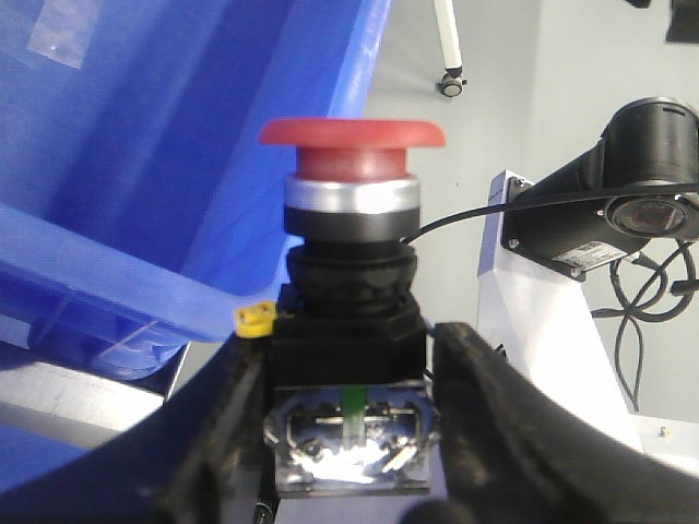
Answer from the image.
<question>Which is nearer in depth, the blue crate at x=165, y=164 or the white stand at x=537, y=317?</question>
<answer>The blue crate is nearer the lens.</answer>
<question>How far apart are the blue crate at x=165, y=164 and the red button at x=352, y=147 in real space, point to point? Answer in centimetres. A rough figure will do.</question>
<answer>Looks like 28cm.</answer>
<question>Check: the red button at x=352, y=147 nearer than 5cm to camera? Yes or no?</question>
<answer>no</answer>
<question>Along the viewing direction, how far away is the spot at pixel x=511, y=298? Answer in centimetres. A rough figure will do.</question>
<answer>About 48cm from the camera.</answer>
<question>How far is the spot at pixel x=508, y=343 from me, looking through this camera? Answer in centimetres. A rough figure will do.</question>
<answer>It's about 48cm away.</answer>
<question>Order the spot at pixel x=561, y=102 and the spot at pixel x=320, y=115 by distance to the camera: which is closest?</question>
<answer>The spot at pixel x=320, y=115, it seems.</answer>
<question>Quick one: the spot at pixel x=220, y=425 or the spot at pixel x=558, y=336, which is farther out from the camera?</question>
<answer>The spot at pixel x=558, y=336 is further away.</answer>
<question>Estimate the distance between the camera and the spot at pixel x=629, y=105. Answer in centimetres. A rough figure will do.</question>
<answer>Depth: 41cm.</answer>
